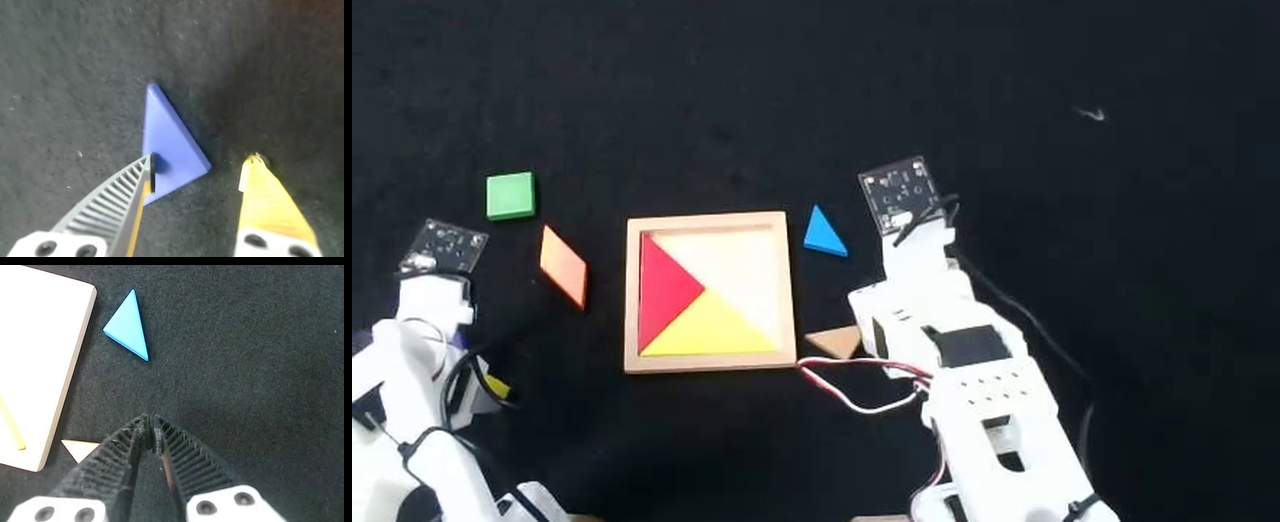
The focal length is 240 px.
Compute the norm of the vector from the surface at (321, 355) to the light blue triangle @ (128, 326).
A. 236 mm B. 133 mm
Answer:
B
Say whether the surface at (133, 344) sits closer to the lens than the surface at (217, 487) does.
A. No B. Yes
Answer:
A
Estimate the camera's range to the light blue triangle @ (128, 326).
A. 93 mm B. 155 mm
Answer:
B
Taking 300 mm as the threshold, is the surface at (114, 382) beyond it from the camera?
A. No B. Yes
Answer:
A
